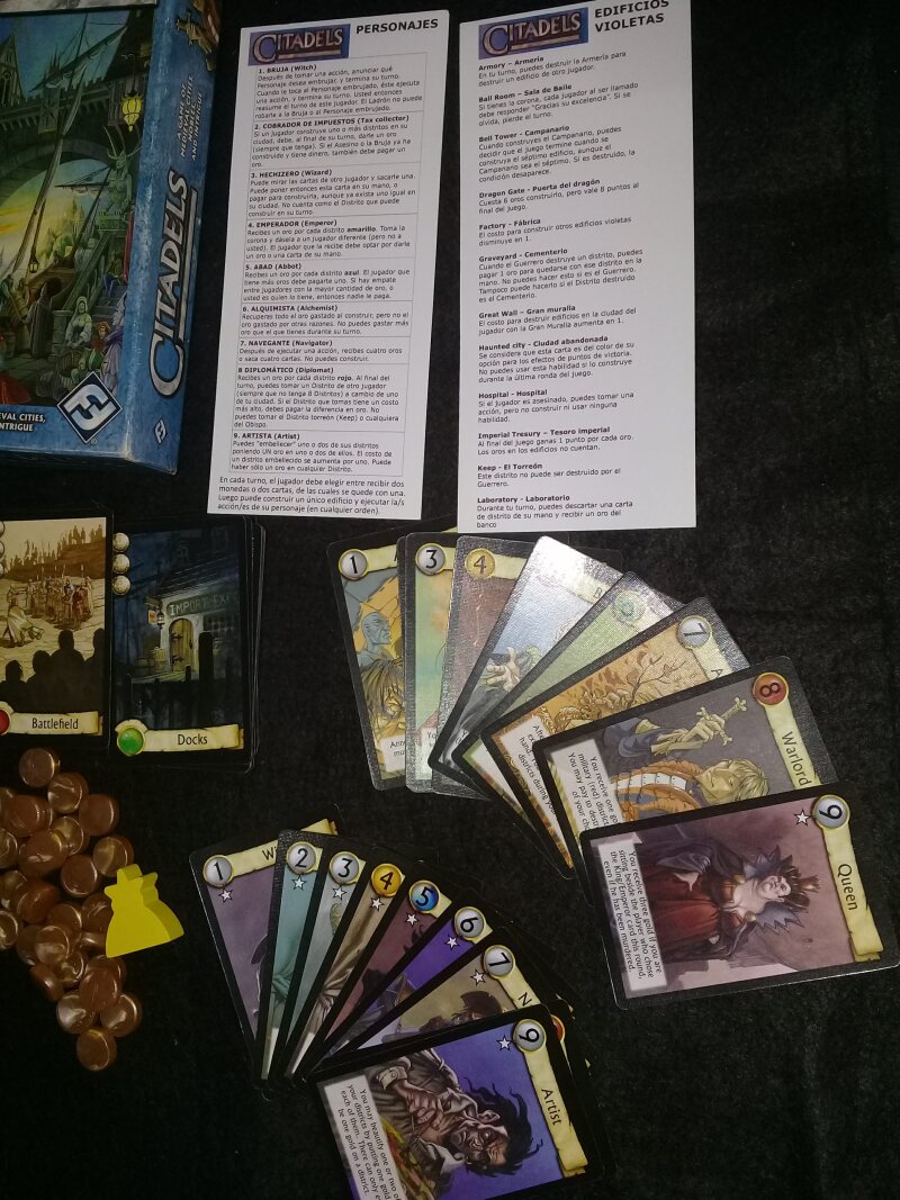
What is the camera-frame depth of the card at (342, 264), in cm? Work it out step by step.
Opposite edges: (342, 18), (314, 517)
Real size across the view ≈ 18.1 cm
Size in pixels = √((342 − 314)² + (517 − 18)²) = 500 px
Focal length ≈ 1070 px
Distance = focal length × real size / size in pixels = 1070 × 18.1 / 500 = 38.7 cm
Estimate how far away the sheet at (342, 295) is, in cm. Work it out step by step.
Opposite edges: (342, 19), (313, 518)
Real size across the view ≈ 18.1 cm
Size in pixels = √((342 − 313)² + (518 − 19)²) = 500 px
Distance = focal length × real size / size in pixels = 1070 × 18.1 / 500 = 38.7 cm
